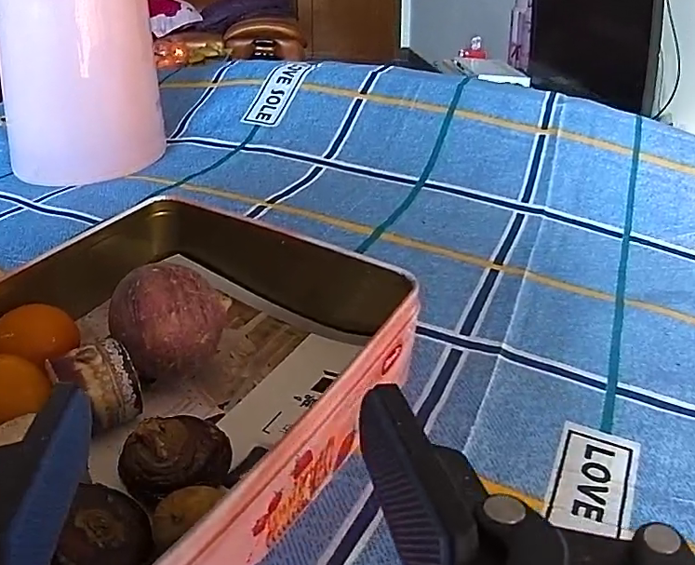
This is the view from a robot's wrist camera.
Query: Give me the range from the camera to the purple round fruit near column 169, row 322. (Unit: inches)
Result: 8.2in from the camera.
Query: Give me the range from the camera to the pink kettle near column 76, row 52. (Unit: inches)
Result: 14.1in from the camera.
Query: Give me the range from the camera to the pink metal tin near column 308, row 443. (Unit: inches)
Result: 6.6in from the camera.
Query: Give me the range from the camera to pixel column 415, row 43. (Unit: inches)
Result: 161.8in from the camera.
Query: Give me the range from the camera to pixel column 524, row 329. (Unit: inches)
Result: 11.0in from the camera.
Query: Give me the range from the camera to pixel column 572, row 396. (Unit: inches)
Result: 9.5in from the camera.
